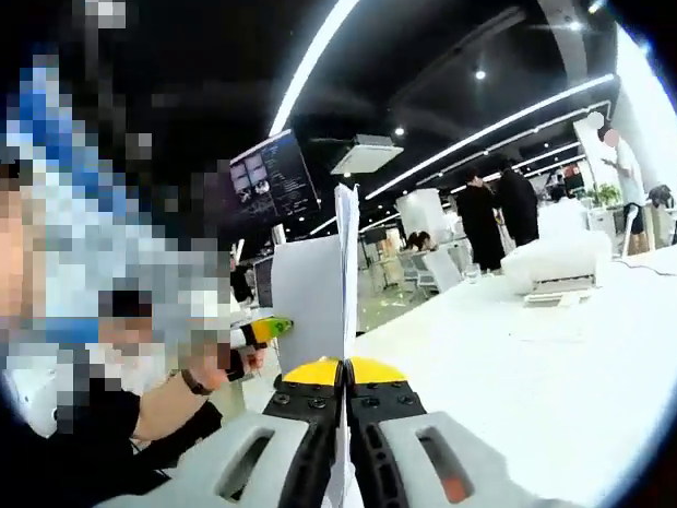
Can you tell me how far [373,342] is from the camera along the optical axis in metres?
0.72

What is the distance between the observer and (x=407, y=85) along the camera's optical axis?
218.1cm

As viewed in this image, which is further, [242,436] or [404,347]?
[404,347]

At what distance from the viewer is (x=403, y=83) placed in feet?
7.02

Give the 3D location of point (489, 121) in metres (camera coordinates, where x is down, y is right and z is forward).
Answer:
(-2.433, 2.746, 3.021)

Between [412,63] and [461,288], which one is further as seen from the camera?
[412,63]

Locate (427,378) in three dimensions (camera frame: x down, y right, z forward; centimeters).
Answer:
(26.5, 18.8, 41.2)

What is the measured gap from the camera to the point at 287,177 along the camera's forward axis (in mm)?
852

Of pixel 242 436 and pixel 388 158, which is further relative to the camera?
pixel 388 158

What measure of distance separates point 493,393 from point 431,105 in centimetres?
349.8

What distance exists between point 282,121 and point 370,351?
2.21 meters

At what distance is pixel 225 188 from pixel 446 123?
12.147 feet

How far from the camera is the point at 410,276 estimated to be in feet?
12.36

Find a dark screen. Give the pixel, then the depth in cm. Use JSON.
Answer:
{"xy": [266, 180], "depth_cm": 86.6}

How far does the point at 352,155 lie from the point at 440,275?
2267 millimetres

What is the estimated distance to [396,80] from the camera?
2080mm

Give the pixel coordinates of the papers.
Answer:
[319,300]

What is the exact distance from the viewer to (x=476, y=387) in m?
0.31

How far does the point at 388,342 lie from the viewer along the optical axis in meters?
0.68
